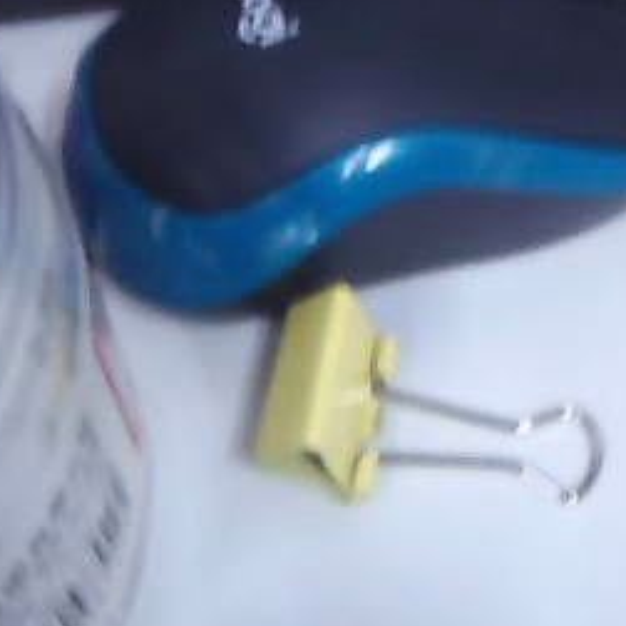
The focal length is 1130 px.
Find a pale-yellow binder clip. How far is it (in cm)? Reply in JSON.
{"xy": [326, 398], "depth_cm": 15.0}
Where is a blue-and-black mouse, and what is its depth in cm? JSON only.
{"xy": [376, 95], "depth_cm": 14.8}
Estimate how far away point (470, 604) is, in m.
0.151
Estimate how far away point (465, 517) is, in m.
0.157
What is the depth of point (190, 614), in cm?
15.2
